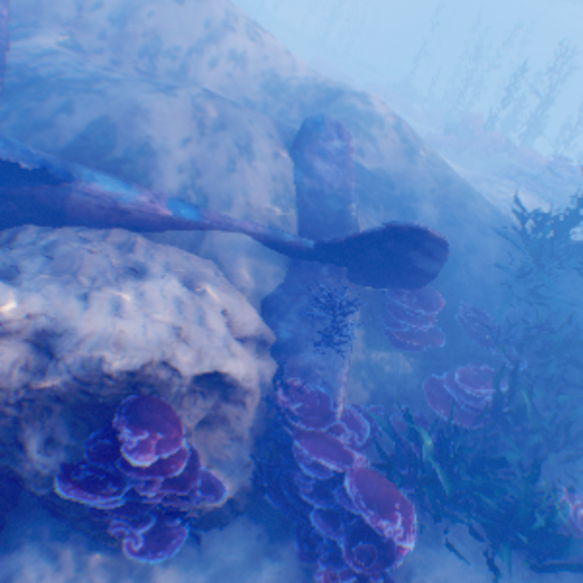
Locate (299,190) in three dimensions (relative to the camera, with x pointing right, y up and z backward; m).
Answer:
(0.20, 1.55, -9.60)

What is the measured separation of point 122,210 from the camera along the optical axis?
8.29 m

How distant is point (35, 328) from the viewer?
6.23m

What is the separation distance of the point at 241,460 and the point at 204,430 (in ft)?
1.79

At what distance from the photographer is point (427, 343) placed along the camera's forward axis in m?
9.79

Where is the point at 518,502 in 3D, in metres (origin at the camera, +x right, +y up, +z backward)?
(3.18, -2.94, -8.25)

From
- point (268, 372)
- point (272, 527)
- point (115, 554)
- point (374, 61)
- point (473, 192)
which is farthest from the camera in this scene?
point (374, 61)

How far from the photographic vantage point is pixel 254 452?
773 cm

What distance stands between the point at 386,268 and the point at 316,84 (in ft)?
18.8

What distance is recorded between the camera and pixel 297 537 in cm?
718

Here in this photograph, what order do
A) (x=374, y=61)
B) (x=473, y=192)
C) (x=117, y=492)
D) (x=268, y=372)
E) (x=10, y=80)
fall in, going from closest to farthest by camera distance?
(x=117, y=492) < (x=268, y=372) < (x=10, y=80) < (x=473, y=192) < (x=374, y=61)

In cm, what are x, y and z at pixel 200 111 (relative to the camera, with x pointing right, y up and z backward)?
(-120, 259, -927)

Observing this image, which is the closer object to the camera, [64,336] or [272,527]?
[64,336]

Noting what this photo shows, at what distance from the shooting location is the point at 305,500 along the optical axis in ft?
23.9

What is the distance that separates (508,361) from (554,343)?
85cm

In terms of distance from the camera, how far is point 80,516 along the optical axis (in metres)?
6.61

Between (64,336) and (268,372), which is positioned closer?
(64,336)

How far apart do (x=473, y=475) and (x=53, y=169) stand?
6.41 m

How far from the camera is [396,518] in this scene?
6.75 meters

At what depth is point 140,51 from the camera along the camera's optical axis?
1258 centimetres

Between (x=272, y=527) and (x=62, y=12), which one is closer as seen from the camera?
(x=272, y=527)

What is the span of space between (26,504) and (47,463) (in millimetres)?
1090

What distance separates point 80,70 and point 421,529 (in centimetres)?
871
